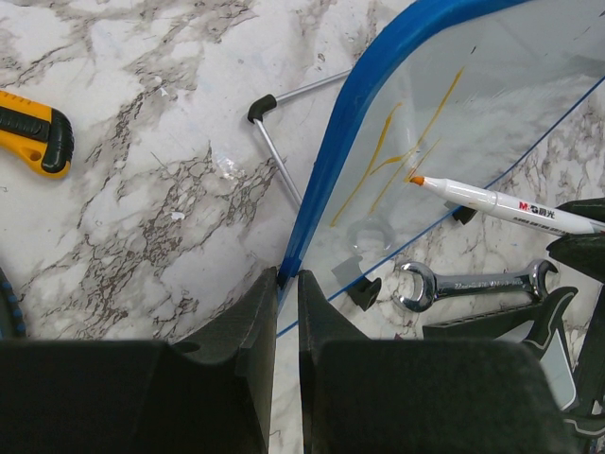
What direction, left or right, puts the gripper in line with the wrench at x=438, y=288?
right
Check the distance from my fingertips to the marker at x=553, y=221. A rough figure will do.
107 mm
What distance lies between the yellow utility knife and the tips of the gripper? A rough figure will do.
163 mm
